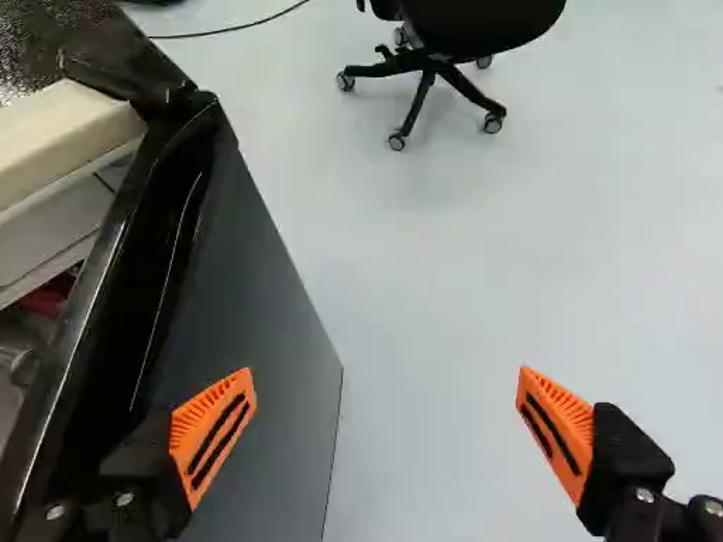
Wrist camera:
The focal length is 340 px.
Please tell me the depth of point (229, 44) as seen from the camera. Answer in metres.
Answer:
Close to 1.617 m.
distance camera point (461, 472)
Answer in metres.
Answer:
0.776 m or so.
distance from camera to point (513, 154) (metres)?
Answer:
Roughly 1.263 m from the viewpoint.
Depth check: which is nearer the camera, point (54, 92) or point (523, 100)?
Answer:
Point (54, 92) sits closer.
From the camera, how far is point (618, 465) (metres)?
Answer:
Close to 0.101 m.
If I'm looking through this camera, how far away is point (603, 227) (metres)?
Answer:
The depth is 1.097 m.
